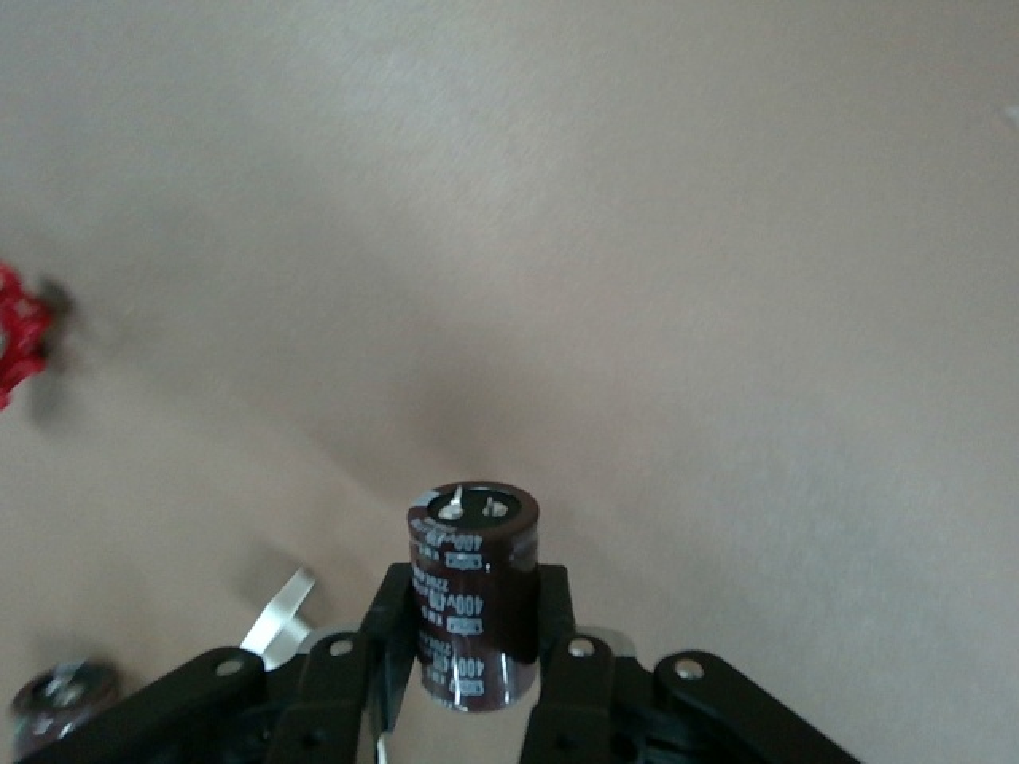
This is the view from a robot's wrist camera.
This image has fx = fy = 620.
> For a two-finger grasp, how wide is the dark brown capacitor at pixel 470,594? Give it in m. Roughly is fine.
Close to 0.03 meters.
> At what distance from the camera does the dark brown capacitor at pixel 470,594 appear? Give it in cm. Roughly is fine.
Estimated at 13 centimeters.
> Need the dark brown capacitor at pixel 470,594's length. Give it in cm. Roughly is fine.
That's around 5 centimeters.
